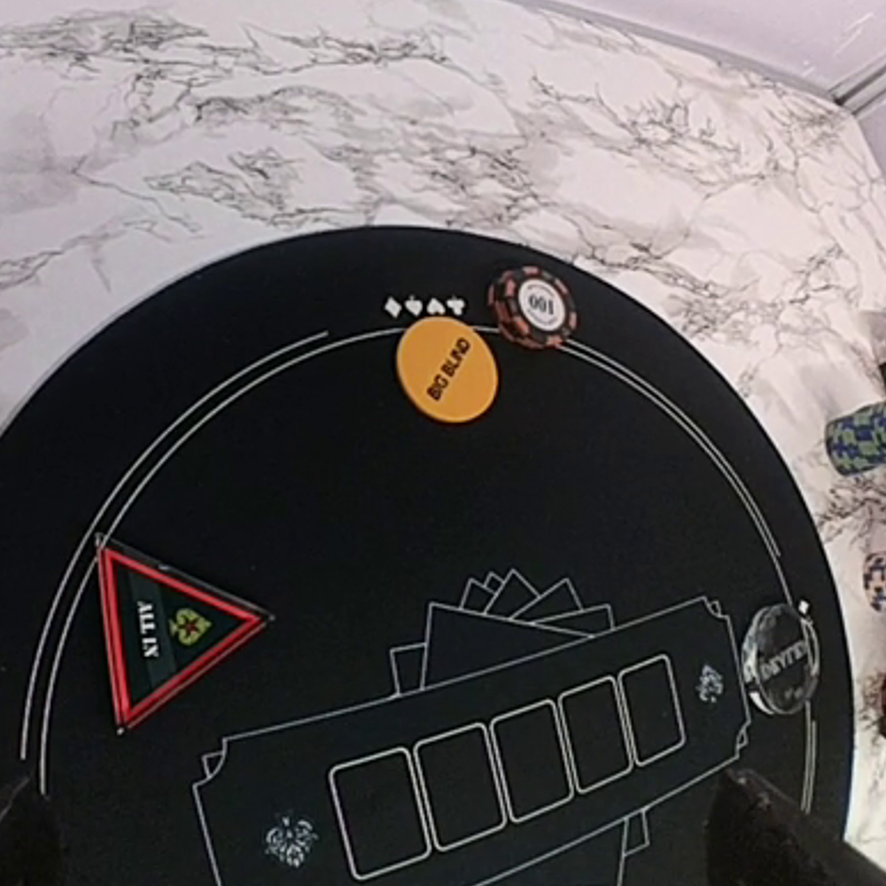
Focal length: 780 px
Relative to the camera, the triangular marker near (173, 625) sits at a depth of 0.26 meters.
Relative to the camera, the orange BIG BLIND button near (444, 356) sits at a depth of 0.34 meters.
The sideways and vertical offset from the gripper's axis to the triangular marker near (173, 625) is 0.07 meters to the left and 0.08 meters down.
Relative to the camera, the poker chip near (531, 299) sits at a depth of 0.35 meters.
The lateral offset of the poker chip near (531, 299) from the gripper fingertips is 0.07 meters to the right.
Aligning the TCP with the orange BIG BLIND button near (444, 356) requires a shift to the right.
